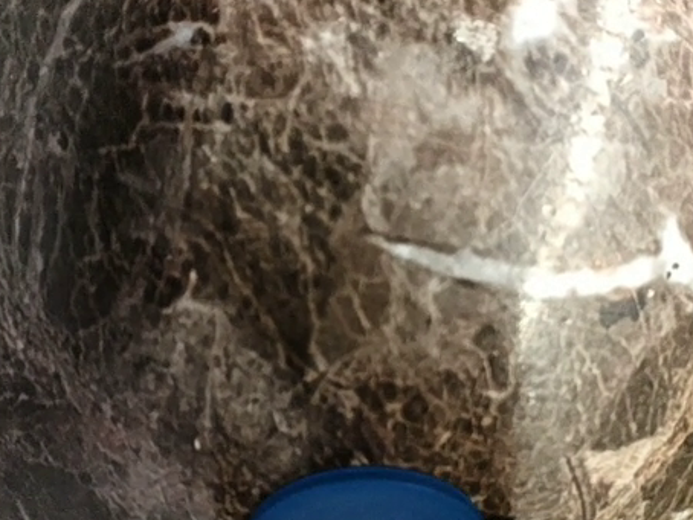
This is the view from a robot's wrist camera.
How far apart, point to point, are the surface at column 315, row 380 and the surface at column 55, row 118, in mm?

They're about 56 mm apart.

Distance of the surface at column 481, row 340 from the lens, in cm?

It's roughly 7.7 cm from the lens.

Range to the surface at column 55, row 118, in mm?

It's roughly 67 mm from the lens.

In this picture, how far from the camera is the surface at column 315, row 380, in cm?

That's 7.9 cm.

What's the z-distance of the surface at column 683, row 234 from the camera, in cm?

Close to 7.1 cm.

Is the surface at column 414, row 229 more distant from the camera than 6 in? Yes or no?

No.

